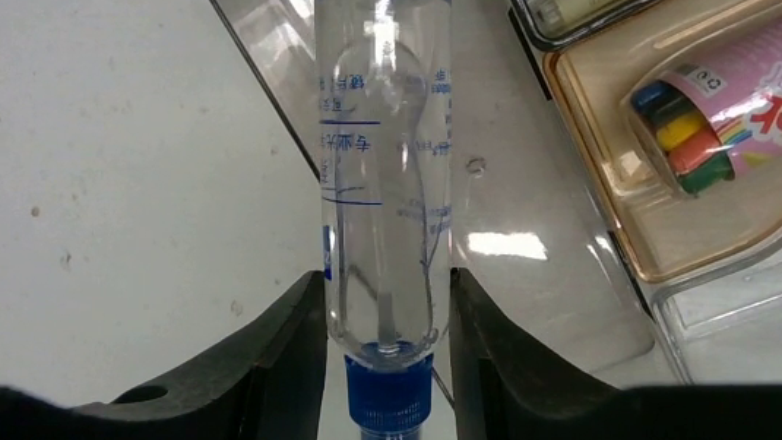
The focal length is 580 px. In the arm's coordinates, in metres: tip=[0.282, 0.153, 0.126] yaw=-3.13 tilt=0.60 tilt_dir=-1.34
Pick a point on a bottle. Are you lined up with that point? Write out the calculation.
Bottle: pixel (383, 28)
Spot straight below the gripper: (390, 282)
Offset right in the picture ≈ 0.002 m
Offset up in the picture ≈ 0.062 m
Picture right, in the arm's axes = (cos(yaw), sin(yaw)) = (cos(-3.13), sin(-3.13)) = (-1.000, -0.012)
Picture up, in the arm's axes = (-sin(yaw), cos(yaw)) = (0.012, -1.000)
Move = offset right * picture right + offset up * picture up = 0.002 * (-1.000, -0.012) + 0.062 * (0.012, -1.000) = (-0.001, -0.062) m
Goal = tip + move = (0.282, 0.153) + (-0.001, -0.062) = (0.281, 0.091) m
Length of the move = sqrt((-0.001)^2 + (-0.062)^2) = 0.062 m
Lined up (within 0.02 m)? 0.062 >= 0.02, so no
